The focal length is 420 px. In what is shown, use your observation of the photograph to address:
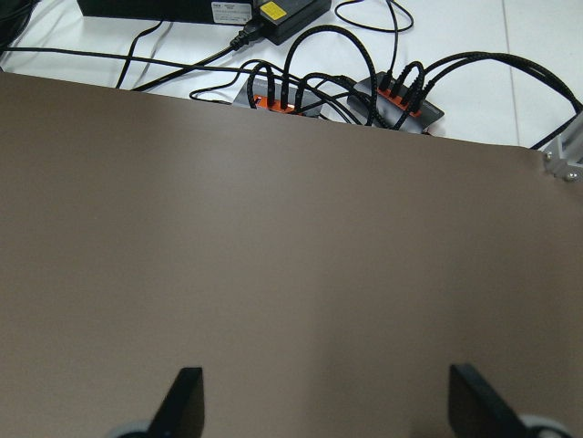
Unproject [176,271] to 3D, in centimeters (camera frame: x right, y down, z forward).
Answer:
(-8.9, 3.9, 32.5)

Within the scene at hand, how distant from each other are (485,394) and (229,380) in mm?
206

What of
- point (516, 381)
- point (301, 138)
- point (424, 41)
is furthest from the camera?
point (424, 41)

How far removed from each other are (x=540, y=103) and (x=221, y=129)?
382 millimetres

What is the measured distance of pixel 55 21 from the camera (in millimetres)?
544

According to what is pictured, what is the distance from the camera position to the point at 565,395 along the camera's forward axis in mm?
291

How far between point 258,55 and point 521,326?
0.416m

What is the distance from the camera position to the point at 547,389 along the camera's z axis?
29.3 centimetres

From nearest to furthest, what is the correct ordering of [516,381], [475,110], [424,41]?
[516,381] < [475,110] < [424,41]

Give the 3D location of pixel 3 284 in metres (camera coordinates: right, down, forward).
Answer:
(-0.215, 0.047, 0.314)

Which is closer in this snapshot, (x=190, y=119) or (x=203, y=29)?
(x=190, y=119)

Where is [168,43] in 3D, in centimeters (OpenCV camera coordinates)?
(-15.6, -22.3, 53.1)

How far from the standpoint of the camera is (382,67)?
524mm

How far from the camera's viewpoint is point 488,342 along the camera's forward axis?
308 mm

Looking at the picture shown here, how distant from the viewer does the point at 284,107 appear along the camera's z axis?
45.0 centimetres

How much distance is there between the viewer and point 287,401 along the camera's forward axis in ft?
0.927

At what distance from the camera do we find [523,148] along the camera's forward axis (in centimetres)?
39.2

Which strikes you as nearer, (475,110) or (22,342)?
(22,342)

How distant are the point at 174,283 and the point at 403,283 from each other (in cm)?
17.5

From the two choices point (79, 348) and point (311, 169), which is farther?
point (311, 169)

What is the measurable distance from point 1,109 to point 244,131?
0.226 metres

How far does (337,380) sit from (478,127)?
1.122 feet

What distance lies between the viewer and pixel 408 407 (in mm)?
283
